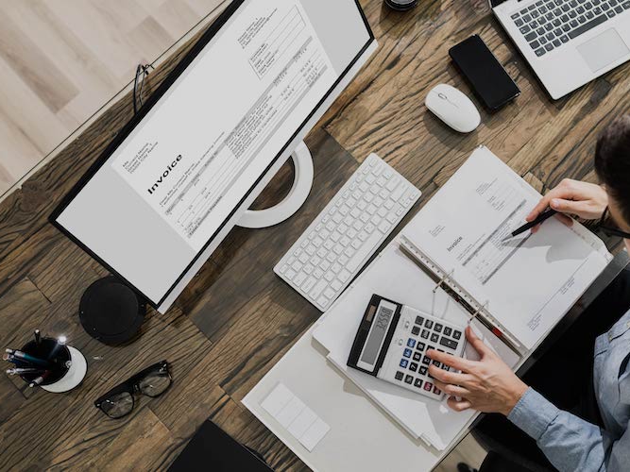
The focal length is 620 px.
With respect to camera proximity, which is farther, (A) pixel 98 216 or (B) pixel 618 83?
(B) pixel 618 83

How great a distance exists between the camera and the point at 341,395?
1.16 m

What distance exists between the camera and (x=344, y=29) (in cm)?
117

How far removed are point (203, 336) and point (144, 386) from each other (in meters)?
0.14

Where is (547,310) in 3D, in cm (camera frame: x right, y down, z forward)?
(43, 14, 114)

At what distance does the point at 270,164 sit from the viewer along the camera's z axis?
3.89ft

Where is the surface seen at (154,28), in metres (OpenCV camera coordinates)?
(-0.58, -0.75, 2.28)

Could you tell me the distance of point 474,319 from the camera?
1.18 metres

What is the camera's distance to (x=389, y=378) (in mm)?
1136

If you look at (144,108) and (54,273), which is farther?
(54,273)

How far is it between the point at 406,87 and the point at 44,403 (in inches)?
38.2

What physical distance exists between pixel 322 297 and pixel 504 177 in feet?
1.42

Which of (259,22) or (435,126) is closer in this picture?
(259,22)

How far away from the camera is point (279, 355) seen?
1.23 m

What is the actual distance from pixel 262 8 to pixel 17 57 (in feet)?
5.33

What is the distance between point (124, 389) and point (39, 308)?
250 millimetres

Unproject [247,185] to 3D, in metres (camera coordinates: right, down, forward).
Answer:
(-0.12, -0.09, 1.16)

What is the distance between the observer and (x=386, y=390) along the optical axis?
115 centimetres

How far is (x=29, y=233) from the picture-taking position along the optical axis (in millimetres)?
1280

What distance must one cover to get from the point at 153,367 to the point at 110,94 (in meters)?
1.37

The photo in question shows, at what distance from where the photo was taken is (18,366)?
1114mm
